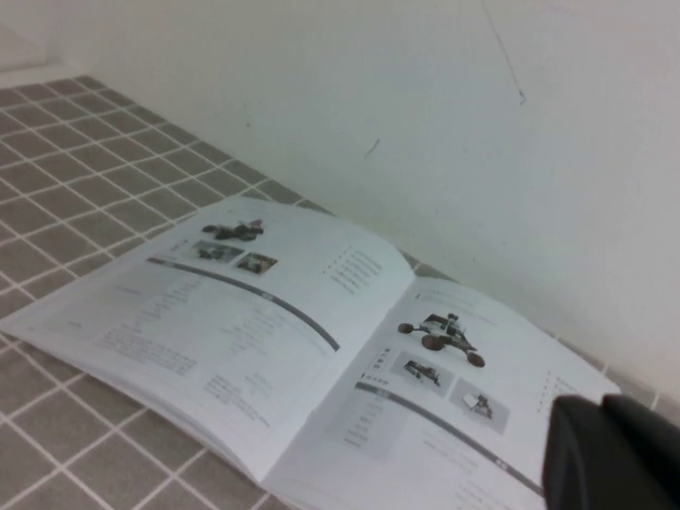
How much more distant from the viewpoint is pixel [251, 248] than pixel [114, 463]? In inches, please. About 6.9 inches.
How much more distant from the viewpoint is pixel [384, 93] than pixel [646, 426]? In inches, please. About 20.3 inches.
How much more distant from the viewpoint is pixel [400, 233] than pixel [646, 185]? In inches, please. About 5.5 inches.
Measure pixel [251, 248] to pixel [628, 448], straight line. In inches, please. About 19.0 inches.
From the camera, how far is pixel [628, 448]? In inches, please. About 3.8 inches.
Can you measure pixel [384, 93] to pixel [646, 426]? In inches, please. About 21.5 inches.
